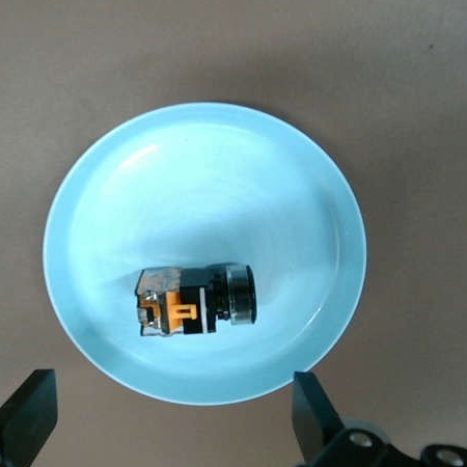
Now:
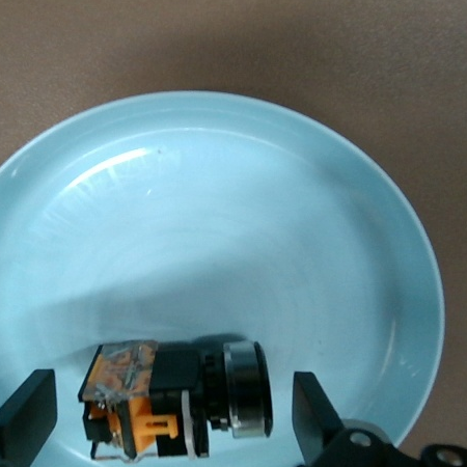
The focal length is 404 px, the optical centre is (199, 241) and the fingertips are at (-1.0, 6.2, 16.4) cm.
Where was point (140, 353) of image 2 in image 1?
[170, 273]
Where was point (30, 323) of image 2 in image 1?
[97, 253]
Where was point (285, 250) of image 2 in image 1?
[268, 206]
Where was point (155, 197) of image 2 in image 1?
[182, 169]
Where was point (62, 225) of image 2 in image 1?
[122, 187]
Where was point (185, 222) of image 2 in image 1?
[202, 186]
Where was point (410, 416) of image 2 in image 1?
[345, 316]
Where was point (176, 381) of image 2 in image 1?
[196, 282]
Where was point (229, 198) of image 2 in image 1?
[231, 171]
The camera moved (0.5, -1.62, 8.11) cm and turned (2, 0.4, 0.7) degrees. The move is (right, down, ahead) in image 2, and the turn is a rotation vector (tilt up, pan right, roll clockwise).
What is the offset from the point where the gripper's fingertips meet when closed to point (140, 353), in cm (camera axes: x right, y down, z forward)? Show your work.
In image 1: (170, 273)
Lens distortion: small
With the camera's turn undone = (170, 273) rotated by (-2, -0.4, -0.7) degrees = (168, 288)
Shift in y = 288 - 353 = -65 px
Pixels from centre = 288 - 241 = 47 px
Depth = (focal length × move down - pixels from centre × move ahead) / shift = (404 × (-1.62) - 47 × 8.11) / (-65) = (-654.48 - 381.17) / (-65) = -1035.65 / (-65) = 15.9 cm
Right of the camera = (x - centre x) × depth / focal length = (140 - 199) × 15.9 / 404 = -2.3 cm
Down from the camera = (y - centre y) × depth / focal length = (353 - 241) × 15.9 / 404 = 4.4 cm
From the fingertips = (right, down, depth) - fingertips = (-2.3, 4.4, 15.9) - (-1.0, 6.2, 16.4) = (-1.3, -1.8, -0.5) cm
Is that point where the fingertips would close? no
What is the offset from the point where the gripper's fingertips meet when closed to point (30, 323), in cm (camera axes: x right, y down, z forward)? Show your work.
In image 1: (97, 253)
Lens distortion: small
With the camera's turn undone = (97, 253) rotated by (-2, -0.4, -0.7) degrees = (94, 268)
Shift in x = 94 - 30 = 64 px
Pixels from centre = 94 - 199 = -105 px
Depth = (focal length × move right - pixels from centre × move ahead) / shift = (404 × 0.5 - (-105) × 8.11) / 64 = (202 - (-851.55)) / 64 = 1053.55 / 64 = 16.5 cm
Right of the camera = (x - centre x) × depth / focal length = (30 - 199) × 16.5 / 404 = -6.9 cm
Down from the camera = (y - centre y) × depth / focal length = (323 - 241) × 16.5 / 404 = 3.3 cm
From the fingertips = (right, down, depth) - fingertips = (-6.9, 3.3, 16.5) - (-1.0, 6.2, 16.4) = (-5.9, -2.9, 0.1) cm
Is that point where the fingertips would close? no
